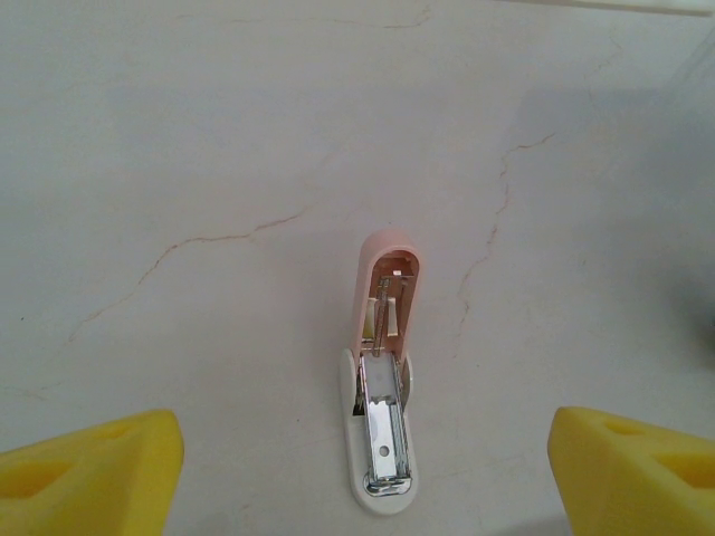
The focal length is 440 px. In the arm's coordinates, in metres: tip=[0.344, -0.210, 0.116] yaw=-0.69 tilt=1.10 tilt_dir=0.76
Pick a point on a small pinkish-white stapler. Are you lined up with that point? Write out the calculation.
Small pinkish-white stapler: pixel (375, 367)
Going straight down, the gripper lands at: (310, 504)
Error right in the picture ≈ 0.023 m
Error up in the picture ≈ 0.050 m
Picture right, in the arm's axes = (cos(yaw), sin(yaw)) = (cos(-0.69), sin(-0.69)) = (0.771, -0.637)
Picture up, in the arm's axes = (-sin(yaw), cos(yaw)) = (0.637, 0.771)
Move = error right × picture right + error up × picture up = 0.023 × (0.771, -0.637) + 0.050 × (0.637, 0.771) = (0.050, 0.024) m
Target = tip + move = (0.344, -0.210) + (0.050, 0.024) = (0.394, -0.186) m
Distance to move = √(0.050² + 0.024²) = 0.055 m
Lined up (within 0.02 m)? 0.055 ≥ 0.02, so no
